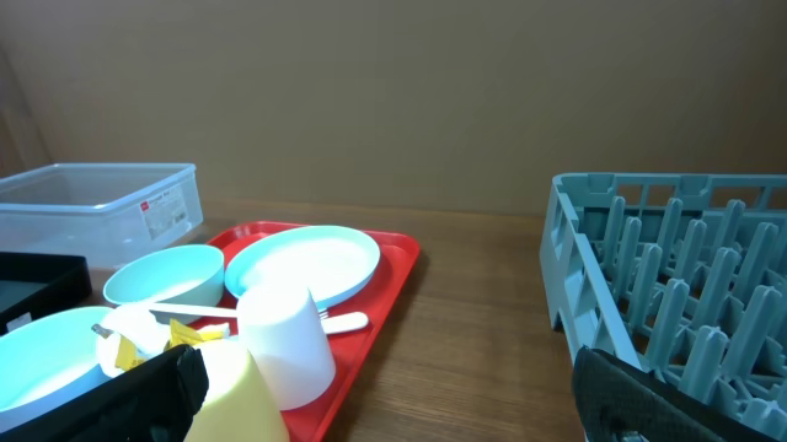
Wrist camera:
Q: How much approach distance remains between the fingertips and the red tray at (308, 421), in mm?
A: I'd say 138 mm.
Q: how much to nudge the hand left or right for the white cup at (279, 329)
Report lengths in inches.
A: Just about 3.2 in left.
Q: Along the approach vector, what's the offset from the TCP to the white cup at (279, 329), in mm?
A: About 157 mm along the axis.
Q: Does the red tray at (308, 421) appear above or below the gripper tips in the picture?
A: The red tray at (308, 421) appears below the gripper tips in the picture.
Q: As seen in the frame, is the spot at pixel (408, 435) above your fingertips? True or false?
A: False.
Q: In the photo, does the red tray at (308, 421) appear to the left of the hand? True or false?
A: true
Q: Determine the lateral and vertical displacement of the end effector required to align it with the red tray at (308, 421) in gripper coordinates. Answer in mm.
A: Shift 63 mm left and 193 mm down.
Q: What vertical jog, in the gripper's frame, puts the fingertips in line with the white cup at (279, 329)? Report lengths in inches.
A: Go 4.8 in down.
